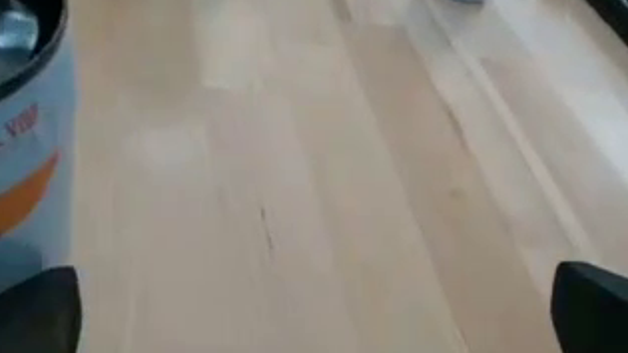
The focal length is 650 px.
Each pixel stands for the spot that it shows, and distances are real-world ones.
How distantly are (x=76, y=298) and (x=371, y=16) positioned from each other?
0.366 meters

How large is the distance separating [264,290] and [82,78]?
0.478 ft

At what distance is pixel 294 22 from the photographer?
40.9 centimetres

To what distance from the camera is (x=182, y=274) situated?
24.8 centimetres

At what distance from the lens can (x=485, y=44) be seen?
0.454 metres

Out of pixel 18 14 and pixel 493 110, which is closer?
pixel 18 14

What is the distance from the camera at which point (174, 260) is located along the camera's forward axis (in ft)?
0.825

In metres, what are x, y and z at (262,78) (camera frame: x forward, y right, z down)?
(0.355, -0.029, -0.053)

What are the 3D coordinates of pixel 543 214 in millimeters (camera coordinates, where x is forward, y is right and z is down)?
(340, 114, 19)

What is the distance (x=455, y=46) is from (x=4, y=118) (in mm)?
392

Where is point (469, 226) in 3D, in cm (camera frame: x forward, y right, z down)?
(31.7, 7.3, 2.4)

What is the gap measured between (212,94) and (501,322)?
0.175 m

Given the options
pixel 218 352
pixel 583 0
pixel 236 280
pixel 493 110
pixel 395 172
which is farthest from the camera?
pixel 583 0

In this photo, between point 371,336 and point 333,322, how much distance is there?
16mm

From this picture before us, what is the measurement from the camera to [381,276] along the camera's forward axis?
278 millimetres

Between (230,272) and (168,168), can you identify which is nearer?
(230,272)

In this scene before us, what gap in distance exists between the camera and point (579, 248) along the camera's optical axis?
0.328 m

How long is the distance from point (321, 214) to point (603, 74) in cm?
27.5

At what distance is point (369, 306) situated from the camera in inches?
10.40

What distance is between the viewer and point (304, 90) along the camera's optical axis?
0.358 meters

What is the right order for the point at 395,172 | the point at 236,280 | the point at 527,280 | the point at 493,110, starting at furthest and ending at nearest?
the point at 493,110 > the point at 395,172 > the point at 527,280 > the point at 236,280

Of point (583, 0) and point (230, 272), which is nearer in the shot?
point (230, 272)

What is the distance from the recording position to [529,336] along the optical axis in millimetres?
278
